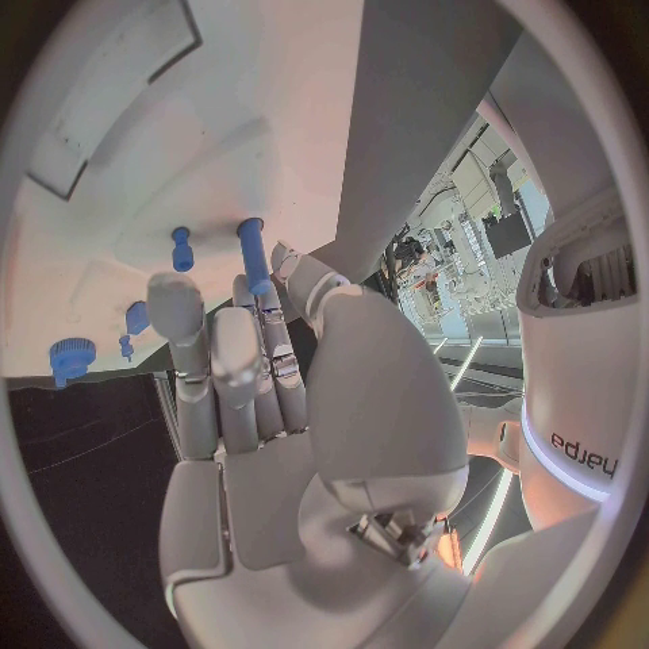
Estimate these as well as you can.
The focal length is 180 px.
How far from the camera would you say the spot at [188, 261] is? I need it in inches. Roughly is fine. Approx. 3 inches
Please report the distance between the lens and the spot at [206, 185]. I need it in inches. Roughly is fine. Approx. 3 inches
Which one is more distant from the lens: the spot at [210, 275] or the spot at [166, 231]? The spot at [210, 275]
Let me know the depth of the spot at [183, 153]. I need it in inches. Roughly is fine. Approx. 2 inches
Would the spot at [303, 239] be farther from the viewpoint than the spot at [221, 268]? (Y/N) Y
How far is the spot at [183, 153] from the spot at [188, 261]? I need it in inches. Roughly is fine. Approx. 2 inches
